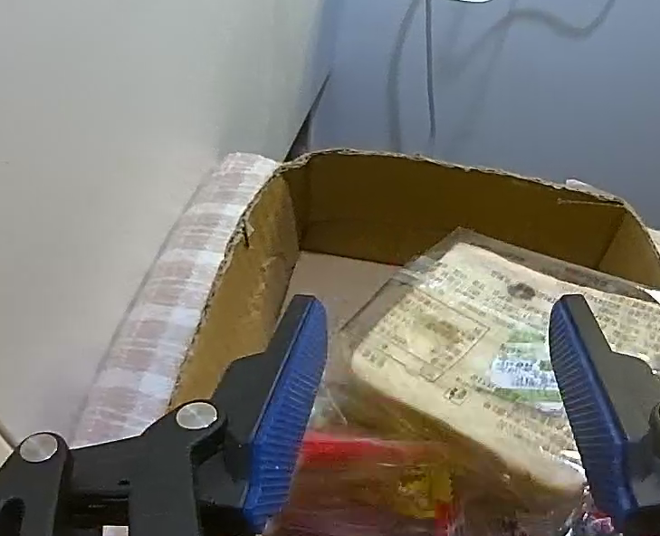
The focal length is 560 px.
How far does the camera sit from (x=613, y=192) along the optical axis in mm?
729

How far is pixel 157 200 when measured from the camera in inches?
11.07

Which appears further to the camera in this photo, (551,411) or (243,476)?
(551,411)

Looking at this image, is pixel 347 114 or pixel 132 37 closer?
pixel 132 37

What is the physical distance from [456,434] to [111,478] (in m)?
0.12

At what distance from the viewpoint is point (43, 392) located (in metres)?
0.20

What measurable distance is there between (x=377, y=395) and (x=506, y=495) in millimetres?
57

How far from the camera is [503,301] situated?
0.20 m

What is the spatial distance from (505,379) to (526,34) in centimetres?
57.0

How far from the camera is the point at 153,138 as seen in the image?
10.23 inches

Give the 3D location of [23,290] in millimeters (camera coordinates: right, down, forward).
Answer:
(-109, 12, 177)

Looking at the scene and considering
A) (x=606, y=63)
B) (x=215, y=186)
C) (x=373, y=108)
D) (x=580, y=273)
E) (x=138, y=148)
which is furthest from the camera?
(x=373, y=108)

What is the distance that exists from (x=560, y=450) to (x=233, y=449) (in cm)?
11.1

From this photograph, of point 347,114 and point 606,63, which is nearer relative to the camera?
point 606,63

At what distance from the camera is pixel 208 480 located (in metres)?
0.08

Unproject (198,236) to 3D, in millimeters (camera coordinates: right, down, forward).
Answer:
(-71, -15, 296)

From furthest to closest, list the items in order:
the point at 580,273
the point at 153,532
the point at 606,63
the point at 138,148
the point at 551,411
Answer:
the point at 606,63 > the point at 138,148 > the point at 580,273 > the point at 551,411 > the point at 153,532

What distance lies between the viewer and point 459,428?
0.551 ft

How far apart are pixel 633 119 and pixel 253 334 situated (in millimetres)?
649

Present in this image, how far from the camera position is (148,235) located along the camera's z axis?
0.910 ft

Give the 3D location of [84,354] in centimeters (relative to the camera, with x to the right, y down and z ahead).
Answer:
(-10.8, 4.1, 22.7)

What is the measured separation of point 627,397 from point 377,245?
20.4 cm

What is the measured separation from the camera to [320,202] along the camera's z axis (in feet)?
0.88
